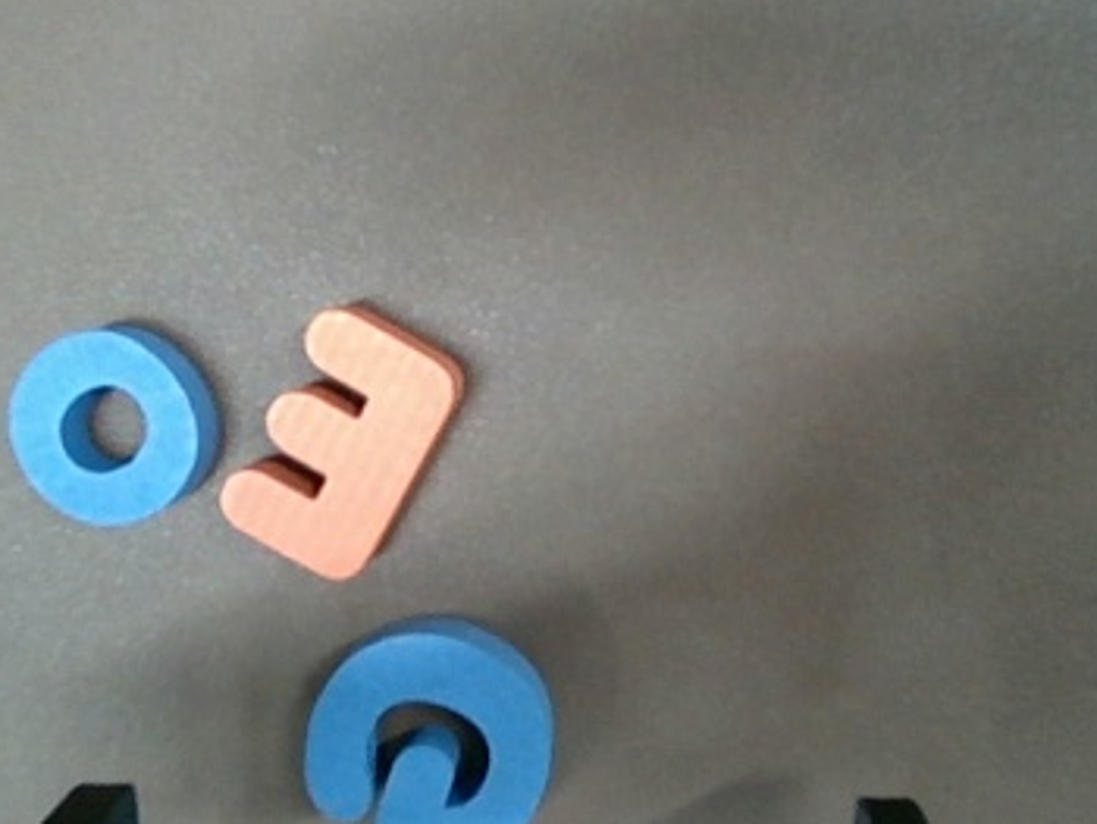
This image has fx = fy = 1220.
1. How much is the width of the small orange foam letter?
2.0 cm or so.
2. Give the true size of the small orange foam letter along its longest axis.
It comes to about 3.2 cm.
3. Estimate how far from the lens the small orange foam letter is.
Around 15.2 cm.
